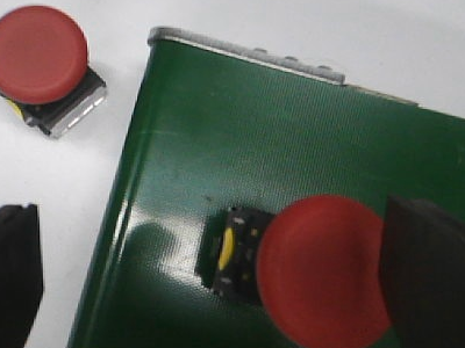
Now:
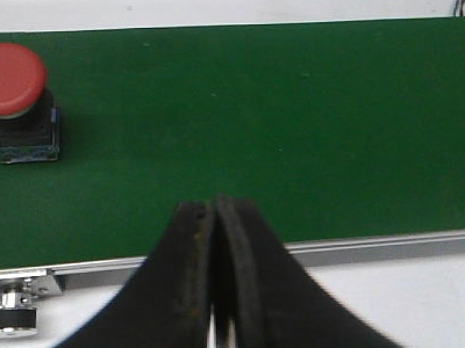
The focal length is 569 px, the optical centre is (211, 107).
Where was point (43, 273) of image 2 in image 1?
out of view
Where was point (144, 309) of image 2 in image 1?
on the gripper
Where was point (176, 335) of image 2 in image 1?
on the gripper
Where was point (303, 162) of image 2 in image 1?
out of view
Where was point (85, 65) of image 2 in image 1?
out of view
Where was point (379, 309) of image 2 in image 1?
out of view
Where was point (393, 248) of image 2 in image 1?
out of view
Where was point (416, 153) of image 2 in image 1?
out of view
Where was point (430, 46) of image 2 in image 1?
out of view
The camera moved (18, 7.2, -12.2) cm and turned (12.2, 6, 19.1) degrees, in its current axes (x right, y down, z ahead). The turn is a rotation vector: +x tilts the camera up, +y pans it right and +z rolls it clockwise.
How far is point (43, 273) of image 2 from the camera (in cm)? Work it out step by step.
Match in image 1: out of view, so can't triangulate
Depth ~ 29.8 cm
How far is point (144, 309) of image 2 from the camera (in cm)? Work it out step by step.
Match in image 1: it moves with the camera, so can't triangulate
Depth ~ 7.5 cm
